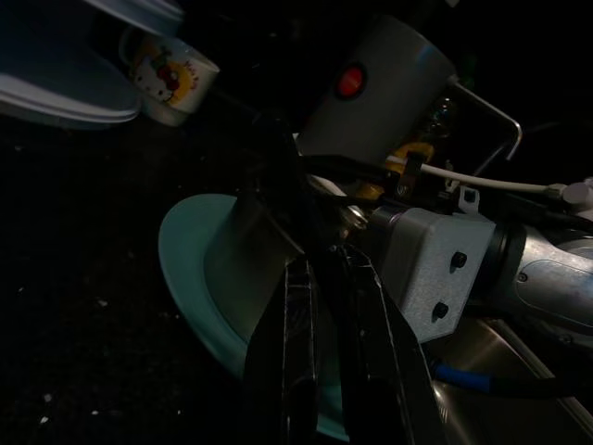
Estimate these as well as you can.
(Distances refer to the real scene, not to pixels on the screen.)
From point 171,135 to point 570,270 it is 379 mm.
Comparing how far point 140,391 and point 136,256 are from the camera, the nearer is point 140,391.
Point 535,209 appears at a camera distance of 200 mm.
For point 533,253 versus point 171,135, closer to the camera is point 533,253.
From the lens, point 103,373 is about 157 mm away.
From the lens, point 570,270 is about 172 mm away.
